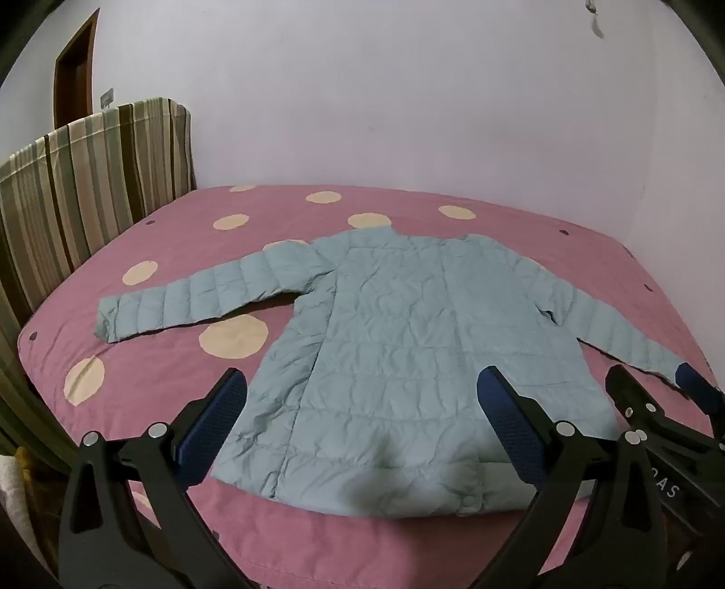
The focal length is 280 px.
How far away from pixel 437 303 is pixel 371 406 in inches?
7.85

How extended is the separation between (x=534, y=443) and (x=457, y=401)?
0.734ft

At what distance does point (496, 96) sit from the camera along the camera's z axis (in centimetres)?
61.6

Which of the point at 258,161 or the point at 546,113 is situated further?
the point at 258,161

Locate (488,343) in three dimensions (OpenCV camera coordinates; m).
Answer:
(0.168, 0.064, 0.345)

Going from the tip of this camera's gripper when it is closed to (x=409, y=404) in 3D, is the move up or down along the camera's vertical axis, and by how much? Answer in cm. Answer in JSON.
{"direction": "down", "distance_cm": 7.7}

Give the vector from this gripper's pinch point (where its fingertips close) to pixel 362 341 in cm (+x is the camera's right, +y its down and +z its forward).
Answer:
(-0.1, 2.2, 20.6)

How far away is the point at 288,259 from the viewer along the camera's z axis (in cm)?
47.6

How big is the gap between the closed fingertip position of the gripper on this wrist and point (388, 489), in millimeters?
147

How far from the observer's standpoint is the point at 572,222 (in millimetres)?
785

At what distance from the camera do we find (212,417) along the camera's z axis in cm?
7.5

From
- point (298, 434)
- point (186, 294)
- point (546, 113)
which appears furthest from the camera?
point (546, 113)

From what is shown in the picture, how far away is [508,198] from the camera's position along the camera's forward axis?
80.9 cm

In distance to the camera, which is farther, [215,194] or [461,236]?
[215,194]

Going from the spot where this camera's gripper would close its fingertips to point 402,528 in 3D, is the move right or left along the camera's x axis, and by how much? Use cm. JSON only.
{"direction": "right", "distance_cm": 3.4}

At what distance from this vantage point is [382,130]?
768 mm

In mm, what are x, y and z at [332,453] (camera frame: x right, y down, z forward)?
(-28, 143, 222)

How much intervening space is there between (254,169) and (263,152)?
0.08m

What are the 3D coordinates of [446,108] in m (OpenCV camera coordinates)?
(0.254, -0.569, 0.684)

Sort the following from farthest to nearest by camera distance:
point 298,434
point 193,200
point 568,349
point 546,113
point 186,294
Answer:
point 193,200
point 546,113
point 186,294
point 568,349
point 298,434

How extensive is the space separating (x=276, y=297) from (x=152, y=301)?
231mm

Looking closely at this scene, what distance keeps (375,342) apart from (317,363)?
0.253ft

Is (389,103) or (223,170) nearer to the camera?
(389,103)

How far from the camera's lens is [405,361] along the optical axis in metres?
0.32

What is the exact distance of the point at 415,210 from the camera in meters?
0.73

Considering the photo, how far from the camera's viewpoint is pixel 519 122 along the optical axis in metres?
0.65

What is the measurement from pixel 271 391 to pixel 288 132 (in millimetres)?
874
